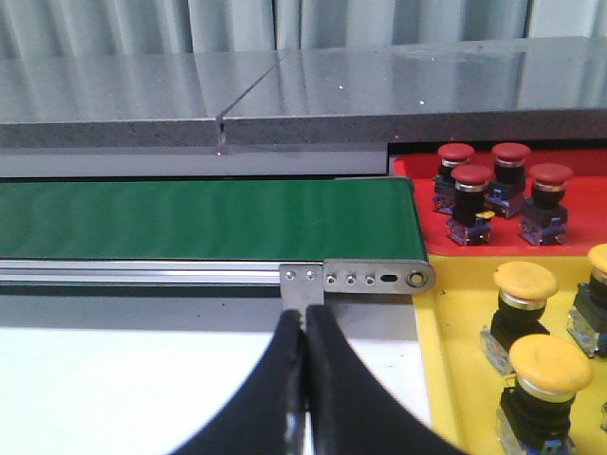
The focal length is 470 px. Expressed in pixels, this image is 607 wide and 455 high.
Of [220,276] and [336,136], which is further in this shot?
[336,136]

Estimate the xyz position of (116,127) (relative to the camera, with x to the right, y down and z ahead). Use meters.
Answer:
(-0.251, -0.121, 0.640)

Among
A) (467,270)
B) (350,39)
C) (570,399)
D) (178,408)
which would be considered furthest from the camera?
(350,39)

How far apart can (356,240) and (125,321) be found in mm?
212

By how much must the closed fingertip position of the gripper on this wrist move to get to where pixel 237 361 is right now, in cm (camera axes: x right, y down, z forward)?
(-5.1, 7.9, 24.1)

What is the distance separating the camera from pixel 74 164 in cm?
69.0

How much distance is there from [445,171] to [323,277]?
0.781 feet

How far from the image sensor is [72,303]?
1.432ft

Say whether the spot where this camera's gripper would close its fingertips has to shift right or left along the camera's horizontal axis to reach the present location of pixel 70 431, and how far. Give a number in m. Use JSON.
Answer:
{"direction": "left", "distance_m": 0.156}

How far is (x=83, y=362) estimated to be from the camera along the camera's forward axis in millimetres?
368

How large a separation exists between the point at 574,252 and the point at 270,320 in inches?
10.33

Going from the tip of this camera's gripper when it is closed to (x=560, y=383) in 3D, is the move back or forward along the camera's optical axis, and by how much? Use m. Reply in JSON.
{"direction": "forward", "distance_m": 0.111}

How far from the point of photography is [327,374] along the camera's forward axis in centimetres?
8.3

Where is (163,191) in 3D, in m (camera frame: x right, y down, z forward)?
(-0.138, -0.025, 0.473)

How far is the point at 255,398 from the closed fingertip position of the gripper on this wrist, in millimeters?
42

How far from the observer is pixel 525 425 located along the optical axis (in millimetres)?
250

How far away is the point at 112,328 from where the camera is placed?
40.1 centimetres

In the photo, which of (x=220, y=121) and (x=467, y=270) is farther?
(x=220, y=121)

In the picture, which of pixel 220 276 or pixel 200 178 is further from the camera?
pixel 200 178

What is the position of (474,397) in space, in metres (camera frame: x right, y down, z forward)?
(0.115, 0.120, 0.312)

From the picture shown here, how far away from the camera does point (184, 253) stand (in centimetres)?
36.5

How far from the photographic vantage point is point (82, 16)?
1258 mm

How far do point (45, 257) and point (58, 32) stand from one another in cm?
118.5

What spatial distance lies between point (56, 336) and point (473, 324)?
0.344 meters

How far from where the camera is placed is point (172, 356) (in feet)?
1.205

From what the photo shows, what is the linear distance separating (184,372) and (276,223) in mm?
138

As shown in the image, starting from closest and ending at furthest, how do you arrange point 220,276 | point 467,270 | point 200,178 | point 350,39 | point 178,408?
1. point 178,408
2. point 220,276
3. point 467,270
4. point 200,178
5. point 350,39
